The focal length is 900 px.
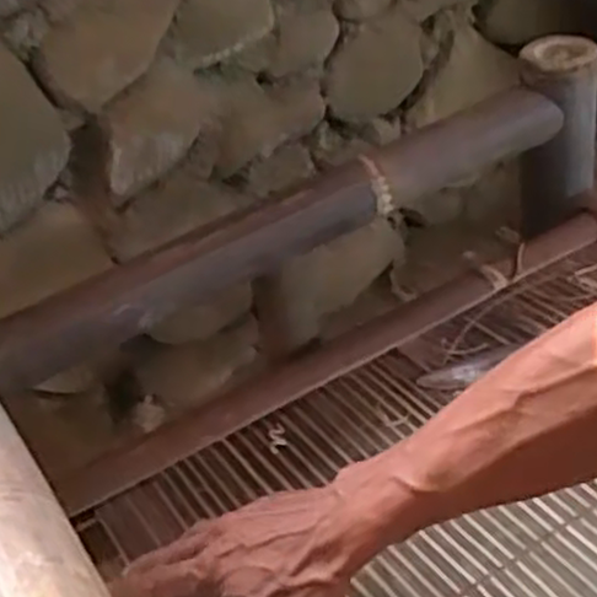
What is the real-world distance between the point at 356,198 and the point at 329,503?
335 mm

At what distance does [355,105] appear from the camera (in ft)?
4.22

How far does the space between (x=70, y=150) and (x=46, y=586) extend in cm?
77.8

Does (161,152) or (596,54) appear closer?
(596,54)

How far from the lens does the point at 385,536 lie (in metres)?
0.49

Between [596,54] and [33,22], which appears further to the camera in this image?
[33,22]

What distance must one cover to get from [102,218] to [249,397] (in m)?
0.42

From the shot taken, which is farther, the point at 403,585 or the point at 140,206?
the point at 140,206

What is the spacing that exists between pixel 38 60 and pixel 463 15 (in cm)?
62.2

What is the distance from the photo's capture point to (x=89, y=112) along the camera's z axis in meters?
1.04

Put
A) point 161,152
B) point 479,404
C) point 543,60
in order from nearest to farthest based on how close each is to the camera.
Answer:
point 479,404 < point 543,60 < point 161,152

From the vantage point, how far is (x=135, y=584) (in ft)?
1.84

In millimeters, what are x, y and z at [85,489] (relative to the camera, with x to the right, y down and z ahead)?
(-165, 148, 708)

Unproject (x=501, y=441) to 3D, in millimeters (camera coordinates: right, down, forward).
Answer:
(102, 72, 448)

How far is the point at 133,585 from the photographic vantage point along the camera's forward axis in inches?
22.07

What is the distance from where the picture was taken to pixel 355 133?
1262 millimetres

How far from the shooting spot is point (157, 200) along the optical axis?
1.11 metres

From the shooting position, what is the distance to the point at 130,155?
3.477 ft

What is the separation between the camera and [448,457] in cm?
46.5

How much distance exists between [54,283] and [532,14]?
80.8 centimetres

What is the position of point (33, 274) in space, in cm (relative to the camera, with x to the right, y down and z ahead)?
(-31.6, -2.9, 109.5)

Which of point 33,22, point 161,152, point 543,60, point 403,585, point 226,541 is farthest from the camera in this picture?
point 161,152

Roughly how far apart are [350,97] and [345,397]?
0.64m
